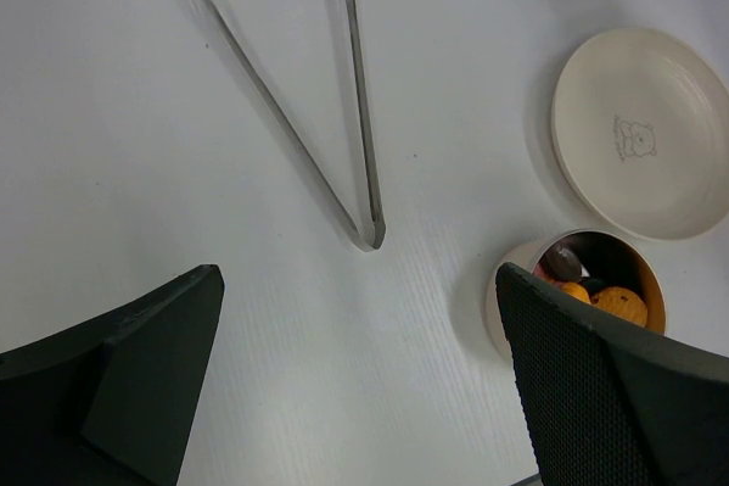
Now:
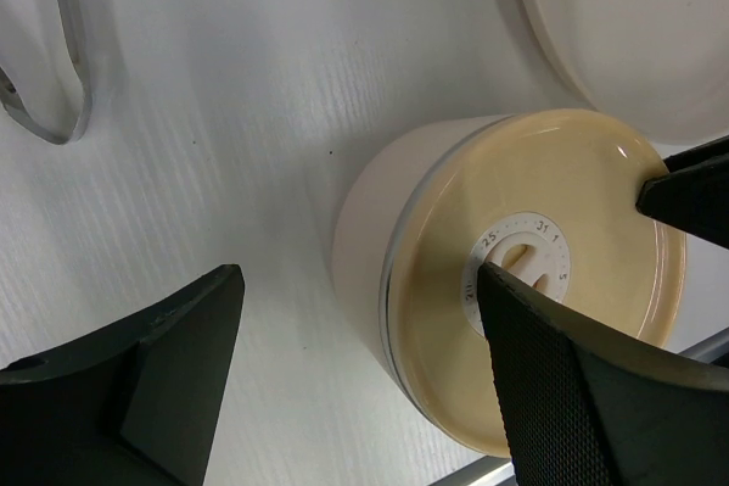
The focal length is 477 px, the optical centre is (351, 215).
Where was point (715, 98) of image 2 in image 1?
[693, 217]
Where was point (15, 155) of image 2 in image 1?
[349, 259]
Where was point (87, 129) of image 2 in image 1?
[380, 246]
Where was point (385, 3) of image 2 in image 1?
[499, 184]
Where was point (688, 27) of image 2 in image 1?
[665, 181]
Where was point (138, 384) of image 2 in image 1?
on the gripper
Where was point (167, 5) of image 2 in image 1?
[407, 194]
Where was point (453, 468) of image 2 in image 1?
hidden
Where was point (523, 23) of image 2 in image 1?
[569, 187]
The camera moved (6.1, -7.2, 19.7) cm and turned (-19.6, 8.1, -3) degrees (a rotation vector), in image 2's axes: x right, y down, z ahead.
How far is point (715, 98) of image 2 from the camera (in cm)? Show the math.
Match in image 1: (693, 217)
Lens distortion: small
With the camera's turn undone = (693, 217) rotated by (19.6, -8.1, 3) degrees = (617, 71)
Disparity in x = 617 − 715 = -98 px
Pixels from centre = 617 − 351 = 266 px
Depth = (focal length × move right − pixels from centre × move ahead) / disparity = (477 × 6.1 − 266 × 19.7) / (-98) = (2909.7 − 5240.2) / (-98) = -2330.5 / (-98) = 23.8 cm
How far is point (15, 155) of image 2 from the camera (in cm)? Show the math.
Match in image 1: (349, 259)
Lens distortion: small
With the camera's turn undone = (349, 259) rotated by (19.6, -8.1, 3) degrees = (281, 90)
Disparity in x = 281 − 15 = 266 px
Pixels from centre = 281 − 351 = -70 px
Depth = (focal length × move right − pixels from centre × move ahead) / disparity = (477 × 6.1 − (-70) × 19.7) / 266 = (2909.7 − (-1379)) / 266 = 4288.7 / 266 = 16.1 cm
